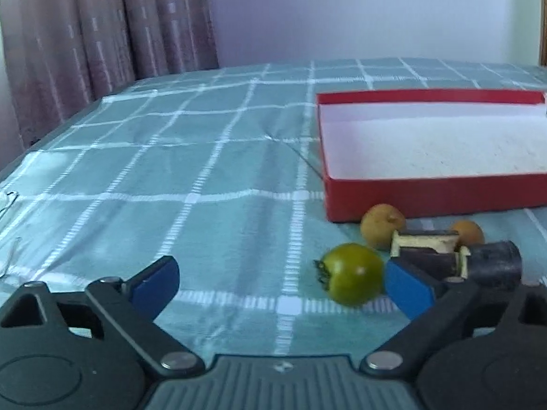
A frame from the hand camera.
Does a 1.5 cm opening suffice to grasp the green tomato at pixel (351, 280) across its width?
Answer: nope
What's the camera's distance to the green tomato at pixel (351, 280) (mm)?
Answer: 162 mm
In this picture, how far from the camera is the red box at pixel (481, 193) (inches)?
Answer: 8.3 in
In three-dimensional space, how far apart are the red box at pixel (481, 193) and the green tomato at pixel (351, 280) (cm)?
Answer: 12.0 cm
